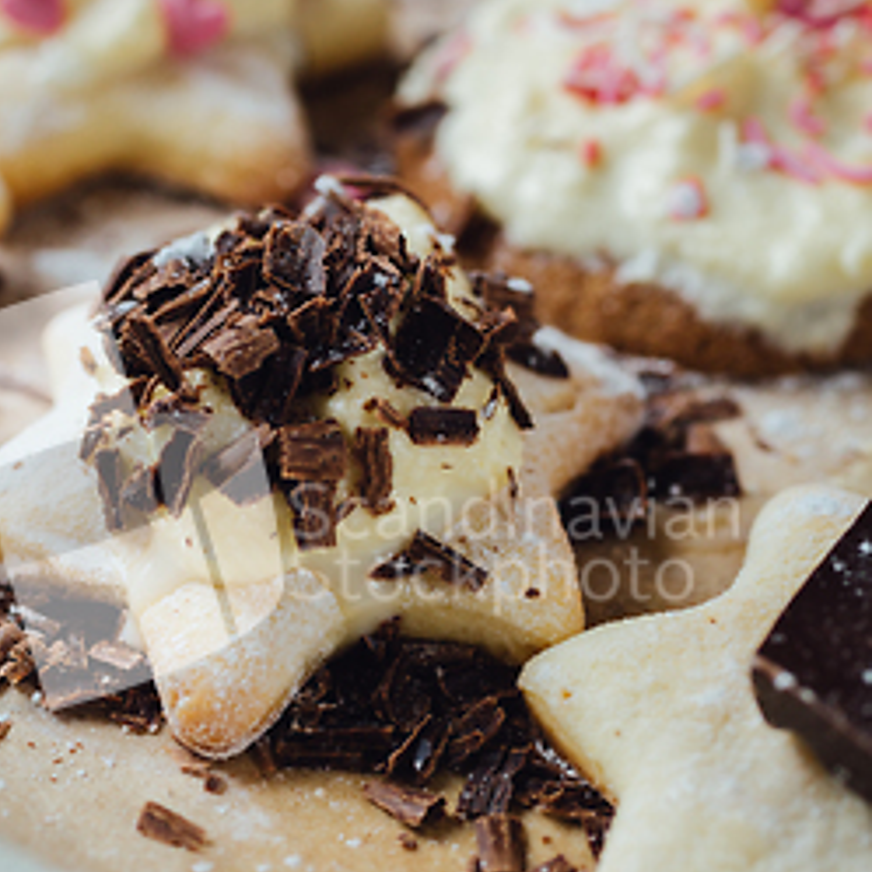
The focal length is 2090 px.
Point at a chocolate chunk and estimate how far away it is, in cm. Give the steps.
Location: (428, 565)
Edges: (376, 565), (485, 572)
Size in the image = sqrt((485 - 376)^2 + (572 - 565)^2) = 109 px
Actual size: about 1.0 cm
Depth = focal length * actual size / size in the image = 2090 * 1.0 / 109 = 19.2 cm
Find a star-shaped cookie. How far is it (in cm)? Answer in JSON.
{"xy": [299, 474], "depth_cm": 19.1}
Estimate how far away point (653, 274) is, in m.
0.242
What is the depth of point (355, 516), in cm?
19.5
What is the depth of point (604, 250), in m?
0.245
